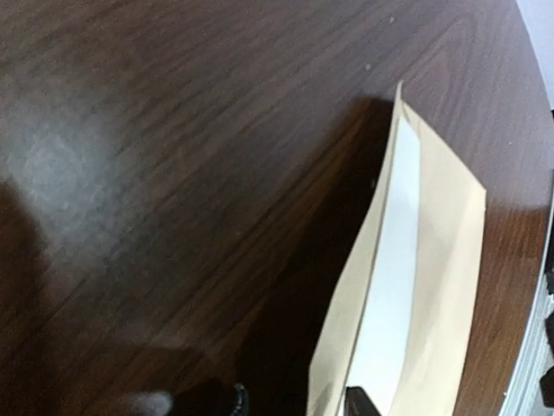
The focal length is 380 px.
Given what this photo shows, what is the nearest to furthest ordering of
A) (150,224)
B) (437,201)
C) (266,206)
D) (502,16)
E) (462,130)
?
1. (150,224)
2. (266,206)
3. (437,201)
4. (462,130)
5. (502,16)

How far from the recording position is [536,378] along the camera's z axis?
34.4 cm

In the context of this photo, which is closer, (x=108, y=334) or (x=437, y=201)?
(x=108, y=334)

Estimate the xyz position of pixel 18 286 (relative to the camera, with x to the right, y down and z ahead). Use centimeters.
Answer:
(-5.6, 1.7, 6.8)

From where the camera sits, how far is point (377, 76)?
15.2 cm

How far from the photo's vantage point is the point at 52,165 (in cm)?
7.4

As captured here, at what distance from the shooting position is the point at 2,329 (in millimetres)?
65

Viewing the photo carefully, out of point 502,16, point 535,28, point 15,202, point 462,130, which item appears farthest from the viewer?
point 535,28

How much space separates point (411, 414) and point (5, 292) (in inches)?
6.83

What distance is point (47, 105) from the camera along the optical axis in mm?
74

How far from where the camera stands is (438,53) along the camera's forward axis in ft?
0.64

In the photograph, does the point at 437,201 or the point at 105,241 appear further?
the point at 437,201

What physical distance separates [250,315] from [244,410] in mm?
29

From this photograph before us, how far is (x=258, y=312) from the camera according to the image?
0.356ft

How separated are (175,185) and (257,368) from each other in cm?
5.9

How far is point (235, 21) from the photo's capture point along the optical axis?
10.7 centimetres

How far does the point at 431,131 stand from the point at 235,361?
14.4 cm

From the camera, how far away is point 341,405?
0.12 m

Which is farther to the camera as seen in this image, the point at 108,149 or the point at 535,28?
the point at 535,28

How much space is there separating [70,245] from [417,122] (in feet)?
0.51

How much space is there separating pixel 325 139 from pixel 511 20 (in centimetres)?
38.2

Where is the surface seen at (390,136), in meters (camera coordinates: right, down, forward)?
(0.047, -0.030, 0.152)

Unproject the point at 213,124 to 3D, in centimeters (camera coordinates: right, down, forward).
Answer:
(-1.8, -2.3, 10.2)
